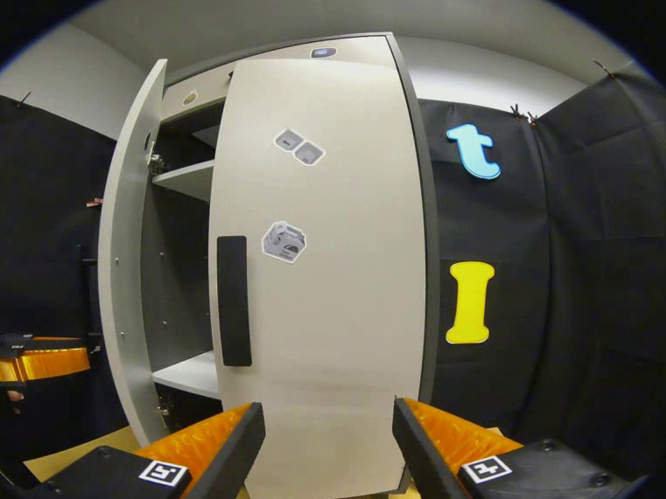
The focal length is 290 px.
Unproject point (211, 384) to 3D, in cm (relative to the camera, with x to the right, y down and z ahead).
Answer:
(-21.9, 26.8, 41.2)

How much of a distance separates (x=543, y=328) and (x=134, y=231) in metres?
1.262

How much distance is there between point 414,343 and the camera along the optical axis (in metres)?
0.303

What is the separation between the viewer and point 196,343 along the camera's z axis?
22.26 inches

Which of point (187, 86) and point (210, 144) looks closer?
point (187, 86)

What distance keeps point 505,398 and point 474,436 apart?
1067mm

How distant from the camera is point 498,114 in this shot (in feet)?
3.256

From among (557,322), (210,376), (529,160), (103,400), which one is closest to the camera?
(210,376)

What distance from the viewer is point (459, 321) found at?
85.1 cm

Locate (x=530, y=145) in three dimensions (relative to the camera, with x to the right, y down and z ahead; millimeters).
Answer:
(851, -544, 913)

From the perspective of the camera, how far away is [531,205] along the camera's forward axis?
0.870 meters

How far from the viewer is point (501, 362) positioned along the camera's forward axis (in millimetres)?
800

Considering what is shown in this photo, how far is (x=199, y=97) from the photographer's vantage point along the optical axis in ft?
1.509

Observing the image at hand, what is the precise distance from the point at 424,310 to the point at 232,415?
254mm

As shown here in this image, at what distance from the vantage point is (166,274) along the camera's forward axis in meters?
0.504

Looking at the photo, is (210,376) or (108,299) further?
(210,376)

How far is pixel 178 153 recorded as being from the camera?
1.780 feet

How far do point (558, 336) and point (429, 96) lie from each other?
1.294 metres

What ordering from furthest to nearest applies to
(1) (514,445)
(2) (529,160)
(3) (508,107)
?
(3) (508,107) > (2) (529,160) > (1) (514,445)

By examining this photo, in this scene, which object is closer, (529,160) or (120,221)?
(120,221)

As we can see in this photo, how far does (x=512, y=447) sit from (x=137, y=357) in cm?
53.2

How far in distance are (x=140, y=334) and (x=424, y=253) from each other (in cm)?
49.3

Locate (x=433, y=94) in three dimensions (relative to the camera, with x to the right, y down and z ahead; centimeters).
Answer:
(49.0, -87.5, 111.4)
